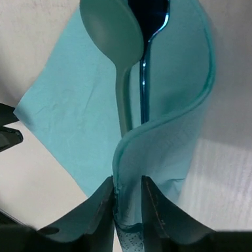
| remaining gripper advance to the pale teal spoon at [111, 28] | 6 cm |
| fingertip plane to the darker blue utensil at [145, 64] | 5 cm |
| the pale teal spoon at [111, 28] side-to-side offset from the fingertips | left by 1 cm |
